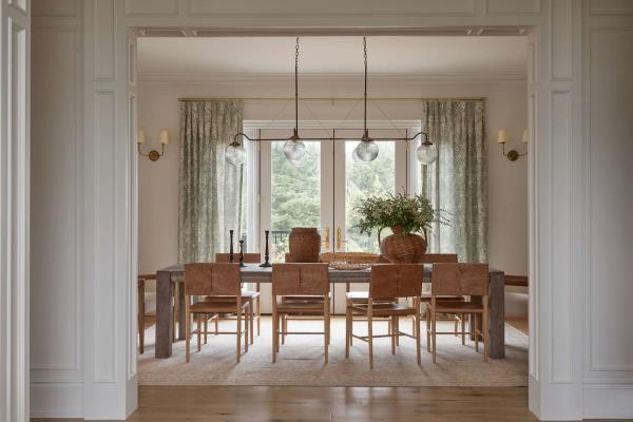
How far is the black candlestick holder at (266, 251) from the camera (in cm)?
553.1
